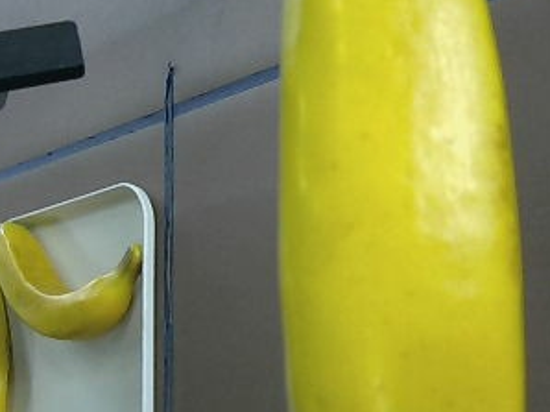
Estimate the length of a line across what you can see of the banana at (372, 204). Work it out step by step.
True span ≈ 3.5 cm
Edges: (279, 208), (515, 200)
Span in pixels = sqrt((515 - 279)^2 + (208 - 200)^2) = 236 px
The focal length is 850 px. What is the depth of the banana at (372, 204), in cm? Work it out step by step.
Distance from the camera = focal length * true span / span in pixels = 850 * 3.5 / 236 = 12.6 cm
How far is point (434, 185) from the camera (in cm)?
11.7
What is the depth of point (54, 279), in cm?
70.4
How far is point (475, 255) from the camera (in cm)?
11.8
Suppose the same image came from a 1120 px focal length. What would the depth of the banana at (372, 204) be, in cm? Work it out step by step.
Distance from the camera = focal length * true span / span in pixels = 1120 * 3.5 / 236 = 16.6 cm
